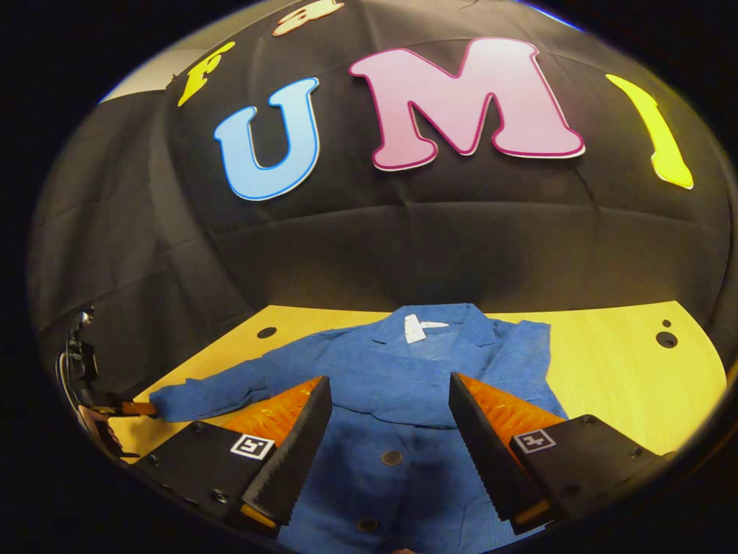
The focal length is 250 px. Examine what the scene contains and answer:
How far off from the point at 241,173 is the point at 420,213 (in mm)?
442

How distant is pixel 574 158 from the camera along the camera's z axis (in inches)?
9.31

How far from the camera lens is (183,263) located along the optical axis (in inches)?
24.53

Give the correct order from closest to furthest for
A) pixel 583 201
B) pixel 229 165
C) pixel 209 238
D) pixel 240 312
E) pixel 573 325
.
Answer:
pixel 583 201 < pixel 573 325 < pixel 229 165 < pixel 209 238 < pixel 240 312

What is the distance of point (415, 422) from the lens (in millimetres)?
220

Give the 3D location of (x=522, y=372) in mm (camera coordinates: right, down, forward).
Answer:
(190, 136, 243)

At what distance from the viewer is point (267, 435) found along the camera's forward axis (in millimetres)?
74

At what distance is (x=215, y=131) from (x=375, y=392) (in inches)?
30.31

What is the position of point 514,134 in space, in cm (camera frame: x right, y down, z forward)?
(21.5, -25.2, 26.5)

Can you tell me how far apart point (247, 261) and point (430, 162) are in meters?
0.56

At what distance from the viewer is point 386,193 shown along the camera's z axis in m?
0.41

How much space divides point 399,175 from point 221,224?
20.63 inches

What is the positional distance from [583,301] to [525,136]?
0.36 m

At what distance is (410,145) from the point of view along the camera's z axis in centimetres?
34.8

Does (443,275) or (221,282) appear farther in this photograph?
(221,282)

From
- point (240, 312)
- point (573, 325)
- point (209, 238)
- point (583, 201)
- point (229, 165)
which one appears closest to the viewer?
point (583, 201)

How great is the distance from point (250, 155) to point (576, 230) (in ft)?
2.24

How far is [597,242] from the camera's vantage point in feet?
0.92

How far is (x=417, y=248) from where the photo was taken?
44.5cm

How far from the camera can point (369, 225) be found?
0.46 metres

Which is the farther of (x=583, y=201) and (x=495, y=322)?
(x=495, y=322)

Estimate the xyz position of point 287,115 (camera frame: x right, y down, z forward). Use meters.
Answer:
(-0.180, -0.382, 0.389)
